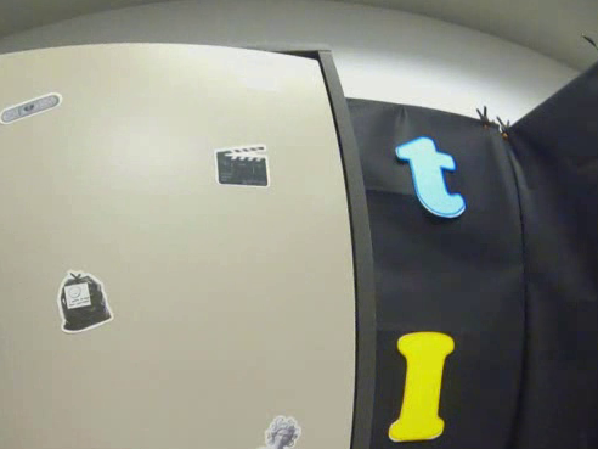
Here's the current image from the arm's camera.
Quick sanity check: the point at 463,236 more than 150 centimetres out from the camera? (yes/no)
no
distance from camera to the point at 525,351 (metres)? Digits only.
0.83
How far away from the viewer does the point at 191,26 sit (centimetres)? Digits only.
132
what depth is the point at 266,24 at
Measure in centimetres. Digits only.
133
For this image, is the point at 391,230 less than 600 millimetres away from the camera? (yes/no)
no
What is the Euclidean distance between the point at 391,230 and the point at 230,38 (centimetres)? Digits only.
97
